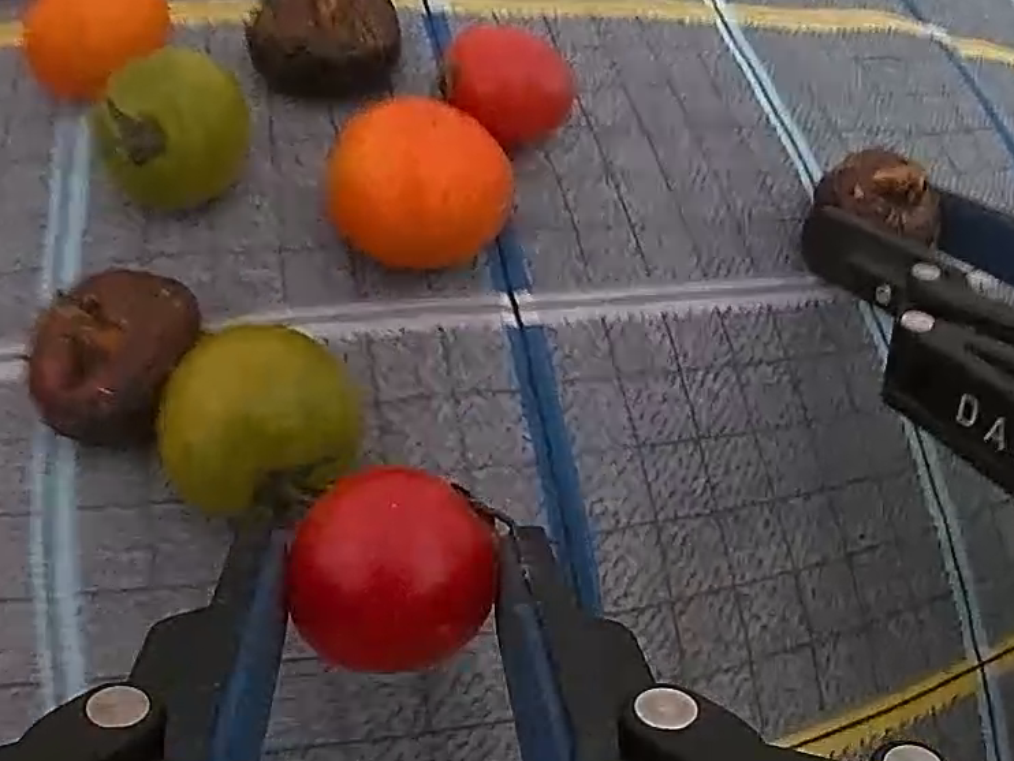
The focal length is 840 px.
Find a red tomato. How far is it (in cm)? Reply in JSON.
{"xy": [394, 560], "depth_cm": 11.0}
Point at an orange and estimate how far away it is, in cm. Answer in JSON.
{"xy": [417, 185], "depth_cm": 16.9}
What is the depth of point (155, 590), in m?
0.151
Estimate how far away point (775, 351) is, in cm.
19.0
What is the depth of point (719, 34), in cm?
25.0
